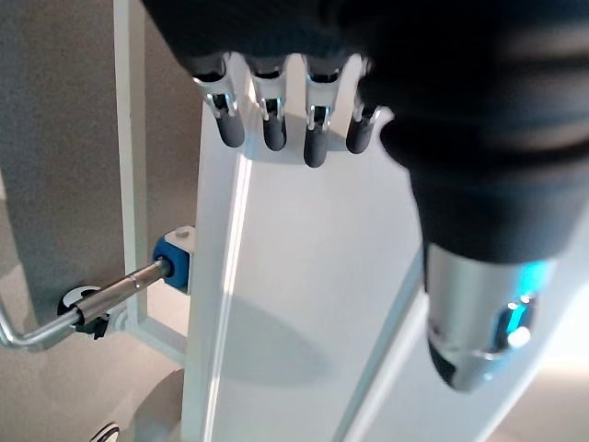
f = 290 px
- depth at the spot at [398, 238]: 15.5 centimetres.
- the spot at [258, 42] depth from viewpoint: 6.6 centimetres.
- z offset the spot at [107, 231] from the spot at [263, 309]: 37.9 centimetres.
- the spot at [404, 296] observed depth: 16.1 centimetres.
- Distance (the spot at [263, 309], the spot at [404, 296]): 9.5 centimetres.
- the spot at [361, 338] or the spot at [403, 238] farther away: The spot at [361, 338].
